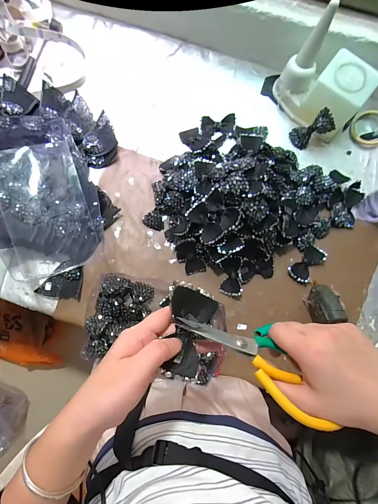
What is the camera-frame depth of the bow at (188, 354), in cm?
27.0
